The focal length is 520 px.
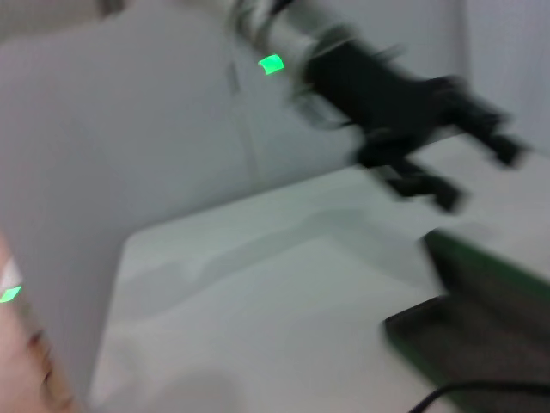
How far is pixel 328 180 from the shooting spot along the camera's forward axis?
777mm

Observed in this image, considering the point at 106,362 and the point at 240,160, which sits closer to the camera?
the point at 106,362

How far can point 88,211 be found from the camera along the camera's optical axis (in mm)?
755

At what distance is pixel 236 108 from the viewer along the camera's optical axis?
74.9 centimetres

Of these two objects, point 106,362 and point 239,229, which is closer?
point 106,362

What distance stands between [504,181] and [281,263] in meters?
0.303

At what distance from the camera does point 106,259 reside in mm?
789

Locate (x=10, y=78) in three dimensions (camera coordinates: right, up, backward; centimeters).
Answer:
(-34.2, 16.4, -66.6)

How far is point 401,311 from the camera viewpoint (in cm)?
44.8

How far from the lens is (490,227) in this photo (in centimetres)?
55.8

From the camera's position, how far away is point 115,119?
2.346 feet

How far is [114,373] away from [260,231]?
0.258 m

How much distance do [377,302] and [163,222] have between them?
407mm

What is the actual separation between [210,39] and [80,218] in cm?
31.6

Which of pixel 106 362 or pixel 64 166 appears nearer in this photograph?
pixel 106 362

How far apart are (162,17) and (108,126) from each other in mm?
162

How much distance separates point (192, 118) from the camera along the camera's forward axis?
0.738 m

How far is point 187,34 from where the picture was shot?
693 millimetres

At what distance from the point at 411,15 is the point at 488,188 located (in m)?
0.287

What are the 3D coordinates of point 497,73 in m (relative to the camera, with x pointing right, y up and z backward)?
(0.319, 0.198, -0.775)

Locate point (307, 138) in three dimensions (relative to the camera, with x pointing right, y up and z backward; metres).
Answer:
(0.040, 0.107, -0.795)
